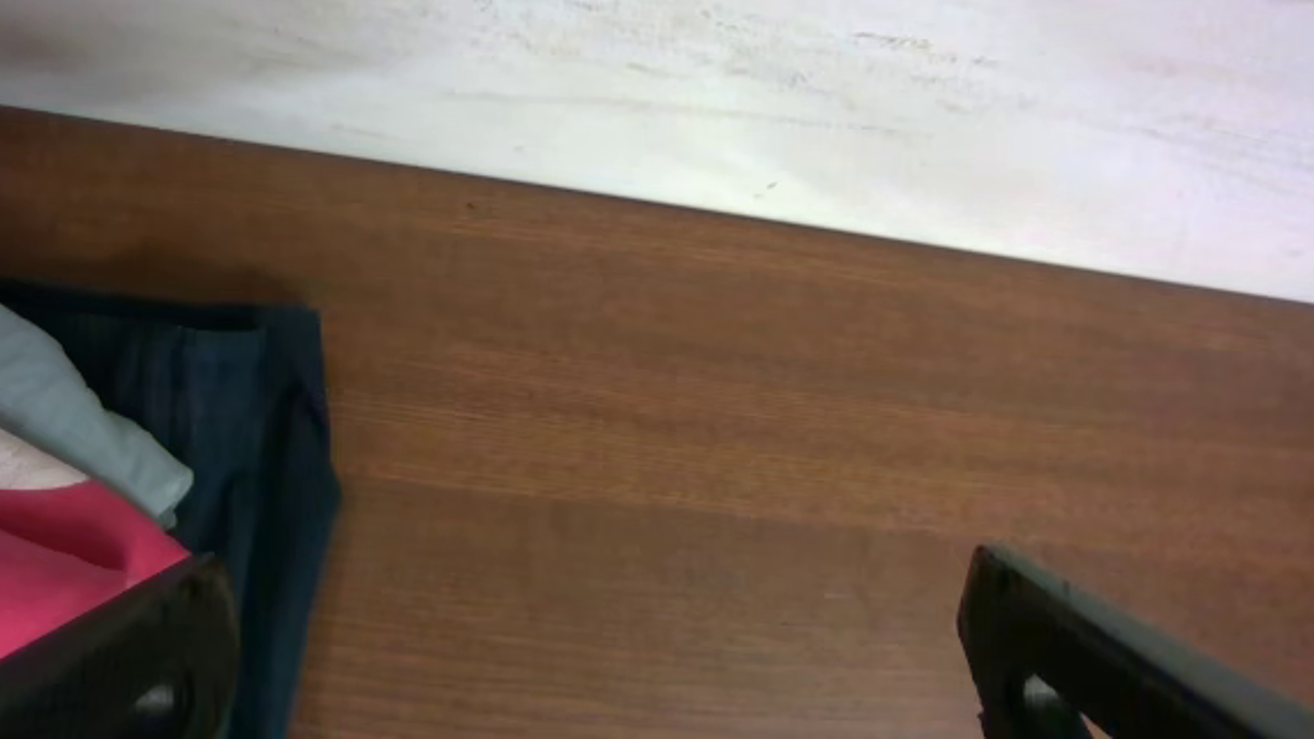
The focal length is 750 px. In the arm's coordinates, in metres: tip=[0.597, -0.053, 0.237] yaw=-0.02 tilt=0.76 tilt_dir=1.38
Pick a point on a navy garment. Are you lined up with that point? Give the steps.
Navy garment: pixel (204, 370)
Spot straight below the gripper: (513, 561)
Error right in the picture ≈ -0.120 m
Error up in the picture ≈ 0.069 m
Picture right, in the arm's axes = (cos(yaw), sin(yaw)) = (cos(-0.02), sin(-0.02)) = (1.000, -0.020)
Picture up, in the arm's axes = (-sin(yaw), cos(yaw)) = (0.020, 1.000)
Move = error right * picture right + error up * picture up = -0.120 * (1.000, -0.020) + 0.069 * (0.020, 1.000) = (-0.119, 0.071) m
Target = tip + move = (0.597, -0.053) + (-0.119, 0.071) = (0.478, 0.018) m
Distance to move = sqrt((-0.119)^2 + 0.071^2) = 0.139 m
Lined up (within 0.02 m)? 0.139 >= 0.02, so no
